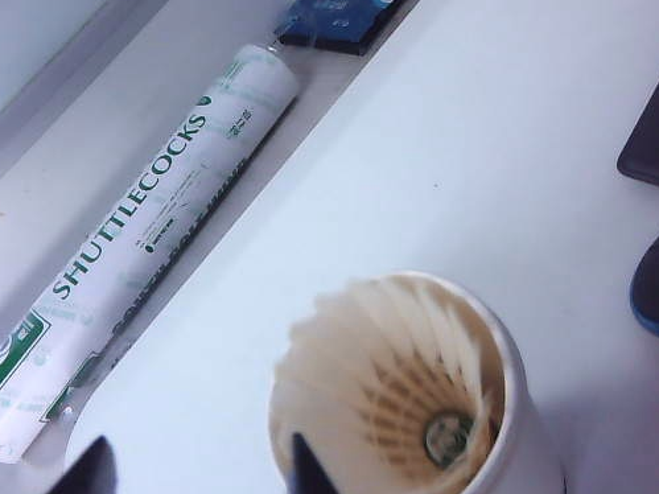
(1) Lateral avoidance of the shuttlecock tube: which direction should the gripper move?
Solution: right
(2) To reach where the cup sits, must the shuttlecock tube move closer to the camera or farther from the camera?
Solution: closer
(3) If the cup were picked up and set down at the shuttlecock tube, which way would it have moved across the image: left or right?
Solution: left
(4) From the cup, is the shuttlecock tube down or up in the frame?
Solution: up
